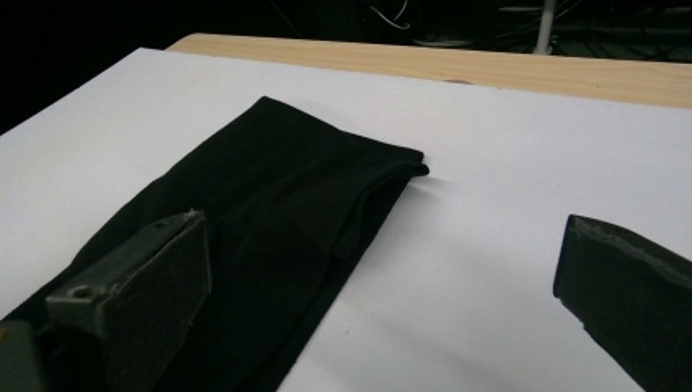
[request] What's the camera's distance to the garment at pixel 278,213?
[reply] It's roughly 22.8 cm from the lens.
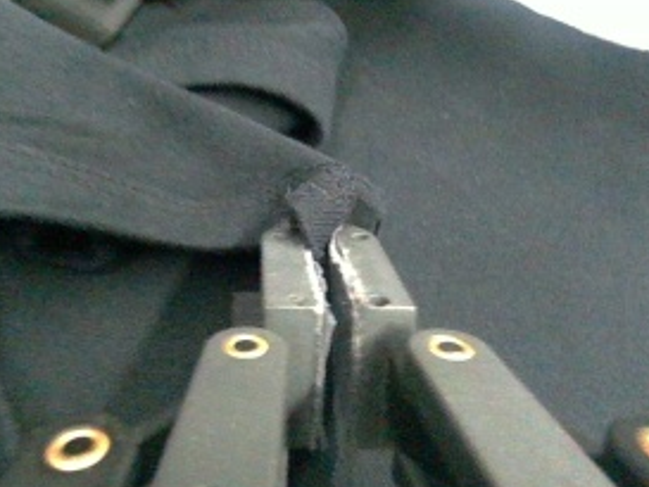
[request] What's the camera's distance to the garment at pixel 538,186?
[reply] It's roughly 17.5 cm from the lens.
